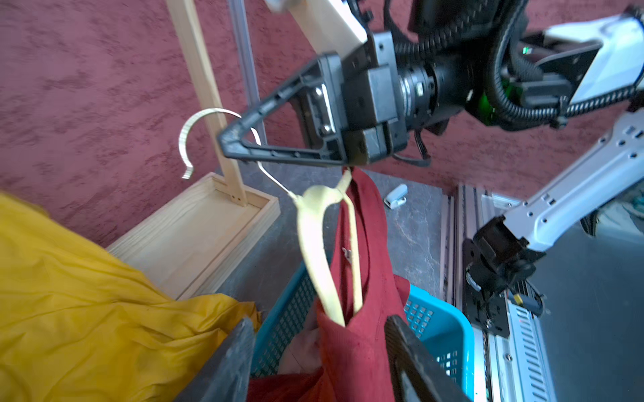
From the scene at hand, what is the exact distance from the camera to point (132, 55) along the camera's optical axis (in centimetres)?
46.7

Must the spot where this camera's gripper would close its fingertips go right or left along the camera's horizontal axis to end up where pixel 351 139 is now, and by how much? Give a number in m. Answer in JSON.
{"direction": "right", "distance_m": 0.020}

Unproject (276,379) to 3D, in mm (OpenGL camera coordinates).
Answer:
(-56, -216, -289)

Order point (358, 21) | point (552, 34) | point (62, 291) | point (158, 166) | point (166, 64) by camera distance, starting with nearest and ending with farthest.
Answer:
point (358, 21) → point (552, 34) → point (62, 291) → point (166, 64) → point (158, 166)

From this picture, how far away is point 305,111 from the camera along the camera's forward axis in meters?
0.156

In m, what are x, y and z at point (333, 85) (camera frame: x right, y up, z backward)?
(0.009, 0.068, -0.144)

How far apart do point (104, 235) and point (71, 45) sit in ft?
1.148

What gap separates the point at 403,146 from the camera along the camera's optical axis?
0.142 m

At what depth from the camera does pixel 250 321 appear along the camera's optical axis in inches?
3.71

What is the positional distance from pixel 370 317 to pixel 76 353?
0.433 metres

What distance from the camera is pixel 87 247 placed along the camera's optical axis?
0.339 meters

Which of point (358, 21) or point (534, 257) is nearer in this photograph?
point (358, 21)

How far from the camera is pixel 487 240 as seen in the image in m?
0.398

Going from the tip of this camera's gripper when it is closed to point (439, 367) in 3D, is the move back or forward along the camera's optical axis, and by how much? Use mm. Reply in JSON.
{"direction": "back", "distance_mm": 28}

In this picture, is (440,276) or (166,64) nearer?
(440,276)

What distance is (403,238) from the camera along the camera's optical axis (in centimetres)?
55.9

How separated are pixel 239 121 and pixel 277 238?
1.455ft

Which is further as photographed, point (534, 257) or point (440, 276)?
point (440, 276)

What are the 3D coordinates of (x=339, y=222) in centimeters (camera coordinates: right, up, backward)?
(1.7, -1.8, -19.2)

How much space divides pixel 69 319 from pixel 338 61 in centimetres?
47.7

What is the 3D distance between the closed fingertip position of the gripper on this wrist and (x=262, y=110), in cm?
11.8

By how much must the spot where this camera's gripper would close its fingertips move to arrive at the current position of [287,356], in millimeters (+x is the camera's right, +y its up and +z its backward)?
(-46, -157, -223)

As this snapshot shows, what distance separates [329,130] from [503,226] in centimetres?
39.0

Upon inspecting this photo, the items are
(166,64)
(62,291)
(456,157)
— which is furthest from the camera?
(456,157)

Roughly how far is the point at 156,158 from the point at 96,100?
6.27 inches

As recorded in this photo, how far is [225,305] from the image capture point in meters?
0.410

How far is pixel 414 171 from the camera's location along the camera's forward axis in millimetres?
736
